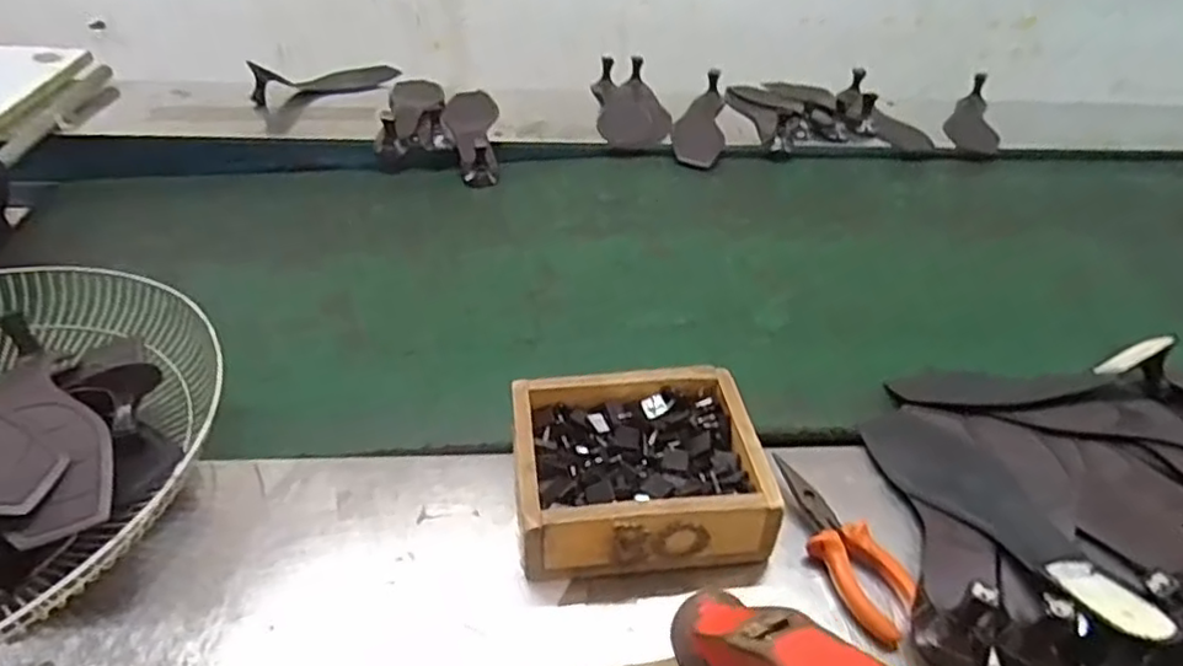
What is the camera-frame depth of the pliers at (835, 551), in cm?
54.6
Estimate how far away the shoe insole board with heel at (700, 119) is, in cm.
113.8
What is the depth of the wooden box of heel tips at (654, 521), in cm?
57.3
